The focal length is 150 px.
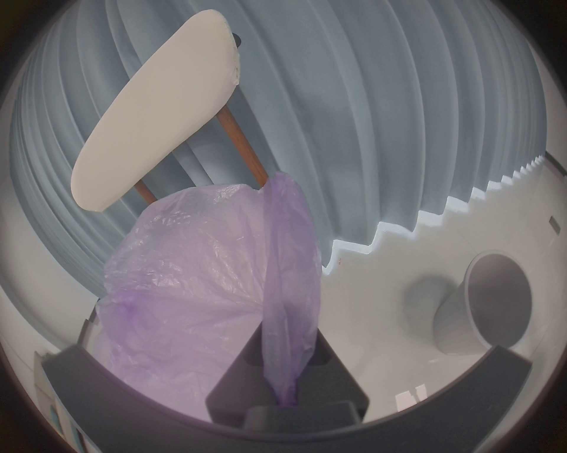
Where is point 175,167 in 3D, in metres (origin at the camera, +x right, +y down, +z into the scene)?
(-0.295, -0.164, 0.349)

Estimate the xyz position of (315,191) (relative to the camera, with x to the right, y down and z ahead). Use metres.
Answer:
(0.097, -0.111, 0.462)

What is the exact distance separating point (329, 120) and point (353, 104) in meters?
0.071

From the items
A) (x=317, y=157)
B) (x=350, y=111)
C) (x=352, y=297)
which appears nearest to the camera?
(x=350, y=111)

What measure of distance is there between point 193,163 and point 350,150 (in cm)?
40.3

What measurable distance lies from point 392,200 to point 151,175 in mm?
802

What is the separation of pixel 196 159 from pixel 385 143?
54.0 cm

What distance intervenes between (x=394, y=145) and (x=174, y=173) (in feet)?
2.141

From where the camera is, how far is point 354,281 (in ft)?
1.700

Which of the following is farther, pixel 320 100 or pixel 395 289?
pixel 395 289

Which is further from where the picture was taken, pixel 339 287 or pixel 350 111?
pixel 339 287

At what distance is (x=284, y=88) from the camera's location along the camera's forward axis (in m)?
0.305

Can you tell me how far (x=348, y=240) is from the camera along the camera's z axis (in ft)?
1.972

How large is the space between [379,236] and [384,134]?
0.411 metres

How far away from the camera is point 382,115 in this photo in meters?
0.327

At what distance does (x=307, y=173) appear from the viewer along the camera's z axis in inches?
16.43

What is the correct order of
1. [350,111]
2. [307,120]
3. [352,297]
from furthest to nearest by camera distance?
[352,297] → [307,120] → [350,111]

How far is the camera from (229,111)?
23.4 centimetres

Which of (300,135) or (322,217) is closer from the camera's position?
(300,135)

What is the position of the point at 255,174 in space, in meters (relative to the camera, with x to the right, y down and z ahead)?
(-0.059, -0.113, 0.313)

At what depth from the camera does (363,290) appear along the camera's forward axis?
0.480 metres

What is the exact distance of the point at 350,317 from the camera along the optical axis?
43.4 centimetres

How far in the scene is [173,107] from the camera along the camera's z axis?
0.157 m
